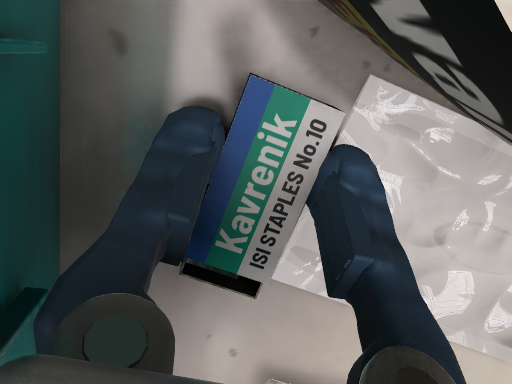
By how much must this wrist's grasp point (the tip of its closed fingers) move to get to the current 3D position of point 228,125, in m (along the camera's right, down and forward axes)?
(-0.012, -0.011, 0.004)

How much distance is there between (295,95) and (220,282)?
62 millimetres

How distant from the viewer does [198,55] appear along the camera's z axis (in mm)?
120

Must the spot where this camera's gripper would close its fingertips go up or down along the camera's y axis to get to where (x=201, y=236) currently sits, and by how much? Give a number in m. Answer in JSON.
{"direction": "down", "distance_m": 0.022}

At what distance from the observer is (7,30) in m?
0.086

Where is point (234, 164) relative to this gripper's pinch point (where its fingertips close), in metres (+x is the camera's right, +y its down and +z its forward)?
(-0.009, 0.002, -0.006)

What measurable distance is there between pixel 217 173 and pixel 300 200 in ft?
0.082

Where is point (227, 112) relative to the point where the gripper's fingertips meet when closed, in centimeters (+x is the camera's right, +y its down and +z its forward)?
(-1.2, -1.4, 0.3)

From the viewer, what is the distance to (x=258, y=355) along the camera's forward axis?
154 mm

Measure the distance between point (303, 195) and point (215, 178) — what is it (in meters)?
0.026

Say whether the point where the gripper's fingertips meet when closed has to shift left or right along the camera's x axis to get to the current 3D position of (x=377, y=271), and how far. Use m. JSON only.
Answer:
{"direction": "right", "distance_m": 0.023}

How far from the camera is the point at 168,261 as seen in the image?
0.095 metres

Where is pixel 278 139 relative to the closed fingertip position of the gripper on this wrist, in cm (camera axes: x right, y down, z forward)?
(0.3, -0.5, -0.8)

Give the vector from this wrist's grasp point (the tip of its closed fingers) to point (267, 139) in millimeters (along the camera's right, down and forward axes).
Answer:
(0, -5, -8)

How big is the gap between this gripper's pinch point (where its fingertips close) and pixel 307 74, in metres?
0.028

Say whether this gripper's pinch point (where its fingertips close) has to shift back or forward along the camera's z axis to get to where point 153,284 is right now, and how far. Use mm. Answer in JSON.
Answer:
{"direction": "forward", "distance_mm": 20}

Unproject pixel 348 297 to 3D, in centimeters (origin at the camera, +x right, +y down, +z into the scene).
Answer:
(2.2, 2.5, 10.0)

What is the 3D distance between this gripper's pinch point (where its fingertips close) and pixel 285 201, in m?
0.013

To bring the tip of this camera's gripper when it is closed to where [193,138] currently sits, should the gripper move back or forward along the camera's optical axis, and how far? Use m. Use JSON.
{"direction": "back", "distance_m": 0.019}

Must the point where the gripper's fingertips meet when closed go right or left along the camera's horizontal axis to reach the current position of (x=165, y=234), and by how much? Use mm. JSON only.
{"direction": "left", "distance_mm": 22}
